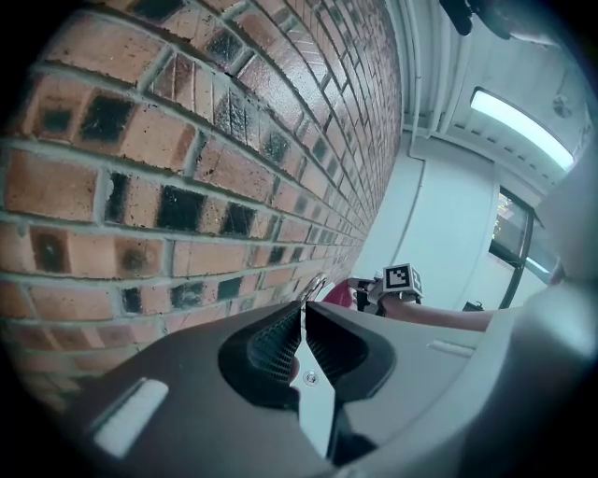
Question: Check: the surface at column 246, row 131 nearer than 20 centimetres to camera? Yes or no?
Answer: yes

Question: Is the gap between the camera and the surface at column 401, row 182 smaller than 60 centimetres? Yes or no?
Answer: no

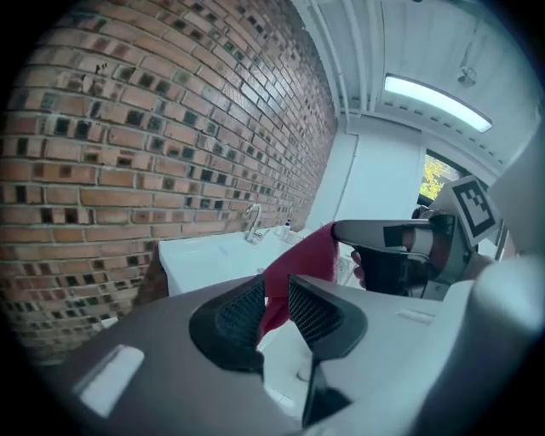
Question: Check: the surface at column 195, row 164 nearer than 90 centimetres to camera? Yes or no?
Answer: yes

Question: Is the gap between the camera and the surface at column 174, row 125 smaller than 19 centimetres? Yes or no?
Answer: no

